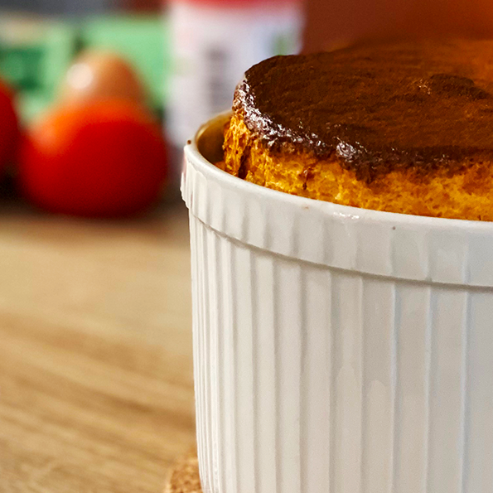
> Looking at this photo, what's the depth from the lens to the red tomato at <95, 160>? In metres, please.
0.76 m.
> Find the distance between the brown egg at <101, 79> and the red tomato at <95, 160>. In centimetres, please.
7 cm.
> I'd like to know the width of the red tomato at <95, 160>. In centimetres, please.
7 cm.
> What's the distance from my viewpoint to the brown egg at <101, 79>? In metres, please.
0.82 m.
